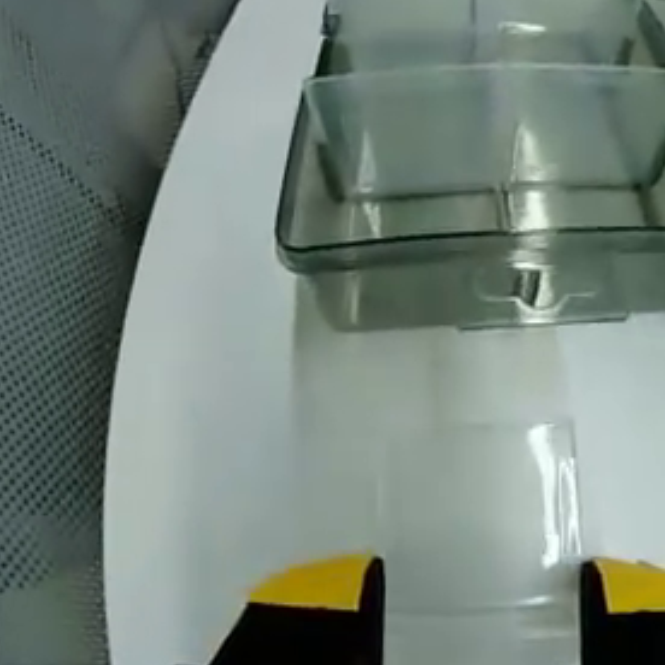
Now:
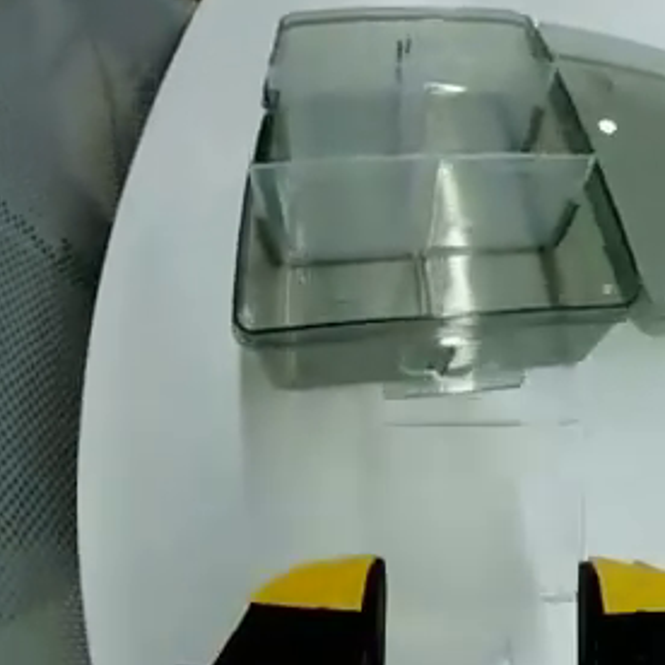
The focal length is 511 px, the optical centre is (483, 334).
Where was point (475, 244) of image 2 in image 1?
[564, 179]
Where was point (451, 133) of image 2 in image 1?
[533, 70]
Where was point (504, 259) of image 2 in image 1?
[596, 194]
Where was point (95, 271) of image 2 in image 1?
[144, 215]
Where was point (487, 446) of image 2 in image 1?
[578, 402]
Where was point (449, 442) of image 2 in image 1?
[533, 395]
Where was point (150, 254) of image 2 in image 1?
[206, 197]
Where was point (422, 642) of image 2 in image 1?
[487, 632]
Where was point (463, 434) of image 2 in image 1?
[550, 387]
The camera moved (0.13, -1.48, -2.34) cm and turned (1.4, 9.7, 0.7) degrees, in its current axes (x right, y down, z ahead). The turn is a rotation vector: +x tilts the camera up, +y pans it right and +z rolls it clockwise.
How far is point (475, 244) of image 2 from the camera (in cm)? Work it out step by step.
Match in image 1: (564, 179)
Lens distortion: too large to triangulate
Depth ~ 19.8 cm
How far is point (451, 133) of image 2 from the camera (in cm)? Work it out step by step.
Match in image 1: (533, 70)
Lens distortion: too large to triangulate
Depth ~ 22.4 cm
